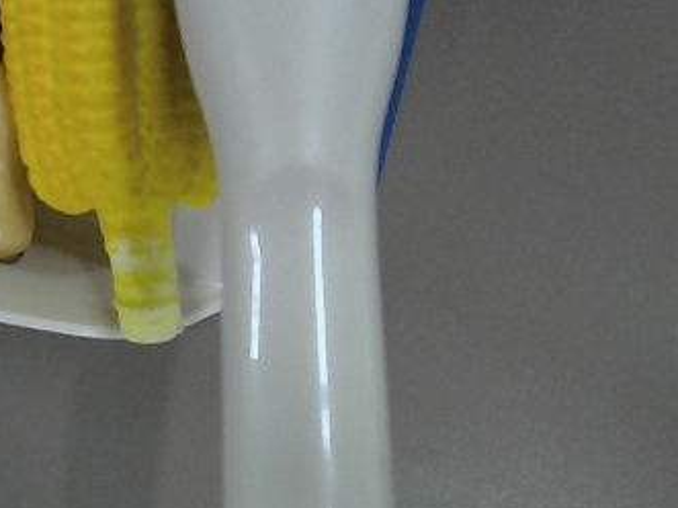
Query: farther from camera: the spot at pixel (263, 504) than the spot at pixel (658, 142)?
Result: No.
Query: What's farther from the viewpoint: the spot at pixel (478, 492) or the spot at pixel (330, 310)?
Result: spot at pixel (478, 492)
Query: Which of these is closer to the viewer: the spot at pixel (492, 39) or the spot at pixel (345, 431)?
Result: spot at pixel (345, 431)
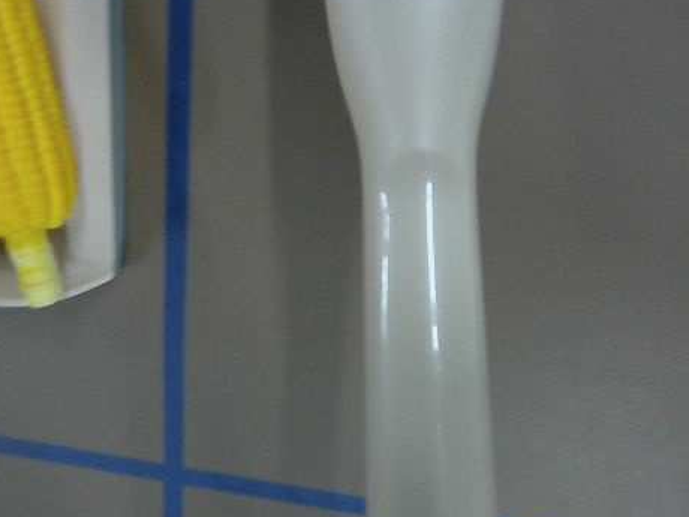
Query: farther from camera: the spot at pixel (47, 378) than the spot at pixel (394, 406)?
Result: Yes.
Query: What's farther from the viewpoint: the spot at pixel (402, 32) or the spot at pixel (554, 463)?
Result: spot at pixel (554, 463)
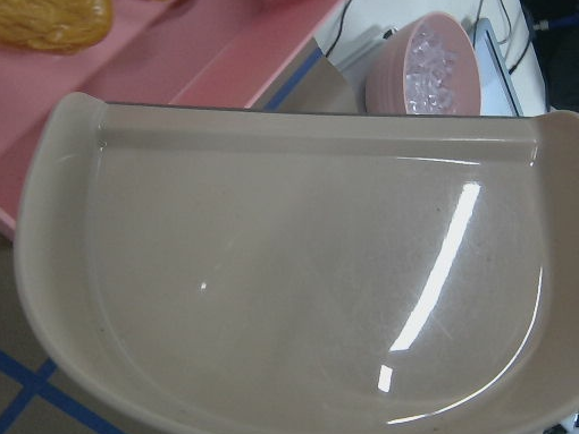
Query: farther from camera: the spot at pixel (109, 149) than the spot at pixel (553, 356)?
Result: Yes.
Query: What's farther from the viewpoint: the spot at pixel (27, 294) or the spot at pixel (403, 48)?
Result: spot at pixel (403, 48)
